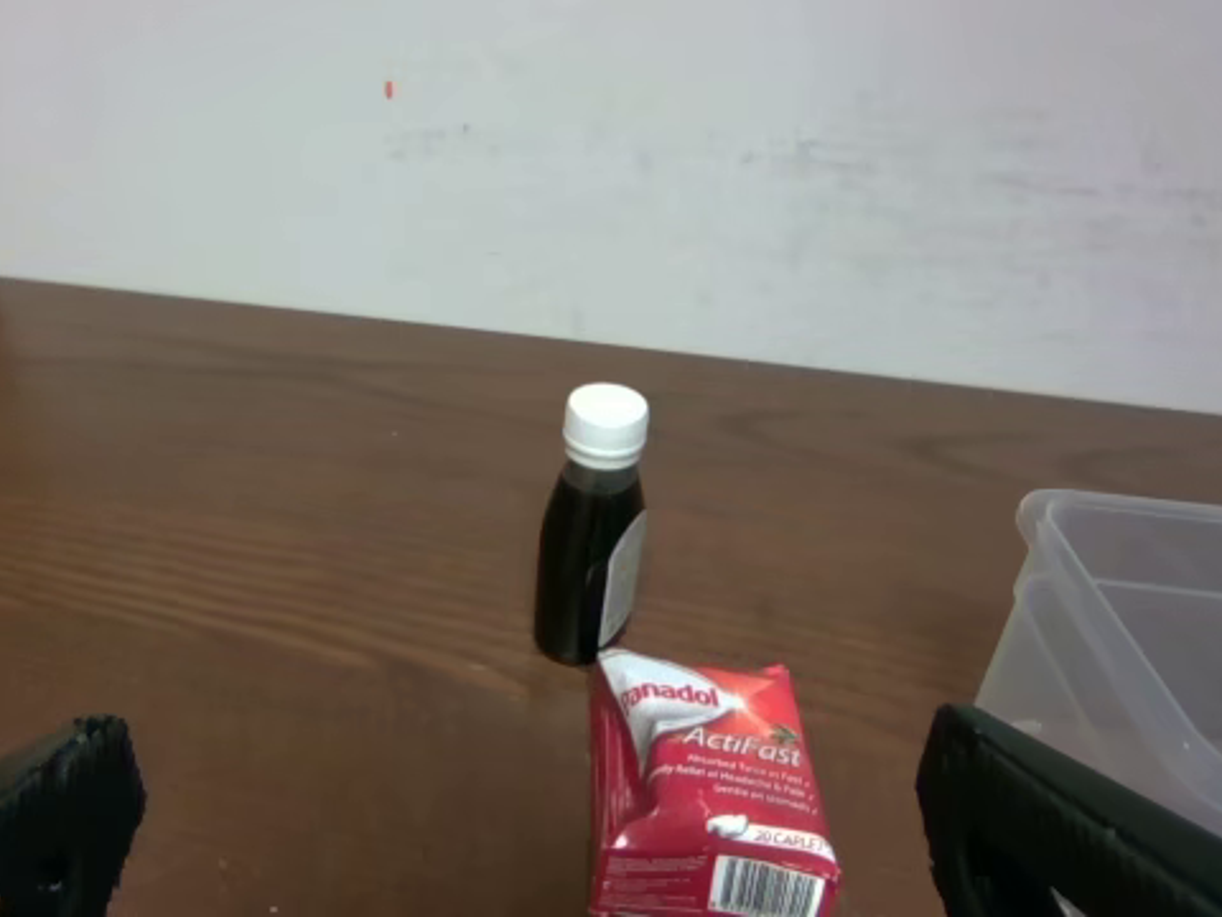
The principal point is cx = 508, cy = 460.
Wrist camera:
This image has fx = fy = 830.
Operator: If the camera's axes are x right, y down, z forward, what are the coordinates of the white printed label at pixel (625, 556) relative to the camera, in mm?
Robot: (44, 37, 321)
